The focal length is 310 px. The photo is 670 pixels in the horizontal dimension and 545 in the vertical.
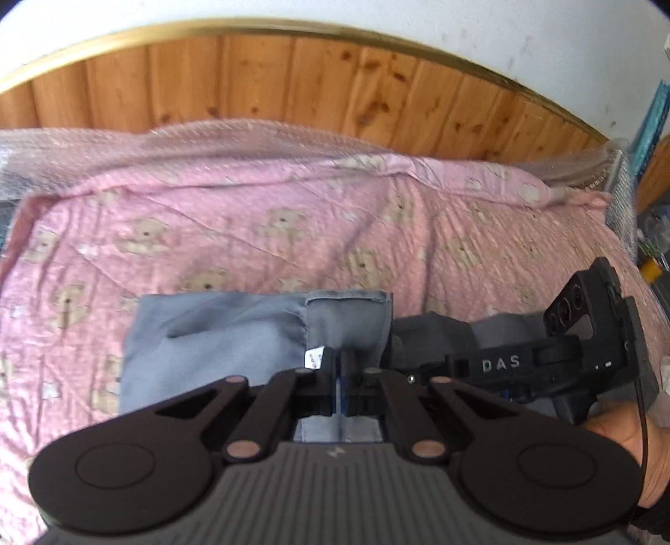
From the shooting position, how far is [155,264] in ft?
0.963

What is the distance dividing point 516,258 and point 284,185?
366 mm

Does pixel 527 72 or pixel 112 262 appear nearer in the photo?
pixel 112 262

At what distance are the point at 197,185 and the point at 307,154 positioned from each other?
0.528 ft

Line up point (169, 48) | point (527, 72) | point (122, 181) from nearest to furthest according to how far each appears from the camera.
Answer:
point (169, 48) → point (122, 181) → point (527, 72)

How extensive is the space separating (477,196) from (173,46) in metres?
0.536

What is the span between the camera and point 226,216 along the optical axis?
1.174ft

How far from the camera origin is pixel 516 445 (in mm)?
56

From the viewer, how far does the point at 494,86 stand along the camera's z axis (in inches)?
16.76

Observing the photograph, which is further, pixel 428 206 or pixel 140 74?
pixel 428 206

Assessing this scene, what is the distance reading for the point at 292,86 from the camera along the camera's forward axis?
35.3 centimetres

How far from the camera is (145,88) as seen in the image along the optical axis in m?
0.271

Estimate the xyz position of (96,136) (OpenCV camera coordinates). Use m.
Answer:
(-0.334, -0.202, 0.282)

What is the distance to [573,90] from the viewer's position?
1.514ft

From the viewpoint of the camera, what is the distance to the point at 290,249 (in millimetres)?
347

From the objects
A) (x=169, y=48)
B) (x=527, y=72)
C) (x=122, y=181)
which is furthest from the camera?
(x=527, y=72)

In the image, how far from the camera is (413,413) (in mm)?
72

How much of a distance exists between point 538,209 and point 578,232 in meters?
0.134

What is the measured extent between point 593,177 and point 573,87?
287mm

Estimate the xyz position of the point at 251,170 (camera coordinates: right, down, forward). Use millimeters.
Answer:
(-122, -154, 382)

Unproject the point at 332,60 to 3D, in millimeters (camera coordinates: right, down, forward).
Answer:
(-14, -305, 339)

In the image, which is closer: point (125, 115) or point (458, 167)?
point (125, 115)

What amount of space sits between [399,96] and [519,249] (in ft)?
1.028
